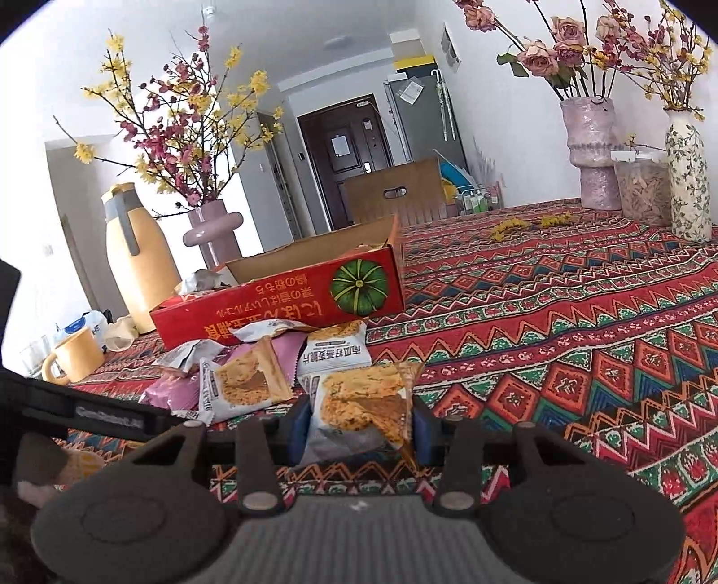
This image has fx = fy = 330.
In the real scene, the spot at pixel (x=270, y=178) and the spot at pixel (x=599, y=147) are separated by 3.5 m, point to point.
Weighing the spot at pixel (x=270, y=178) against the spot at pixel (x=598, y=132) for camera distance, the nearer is the spot at pixel (x=598, y=132).
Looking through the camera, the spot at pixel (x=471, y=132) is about 2.1 m away.
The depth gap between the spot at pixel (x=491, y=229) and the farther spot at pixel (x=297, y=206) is 3.3 m.
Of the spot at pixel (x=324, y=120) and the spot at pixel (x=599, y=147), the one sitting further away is the spot at pixel (x=324, y=120).
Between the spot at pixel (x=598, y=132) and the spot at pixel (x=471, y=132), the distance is 2.1 m.
